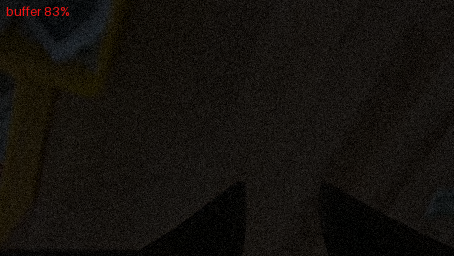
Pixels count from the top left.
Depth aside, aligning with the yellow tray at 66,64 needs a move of 12.6 cm to the left and 4.9 cm up.
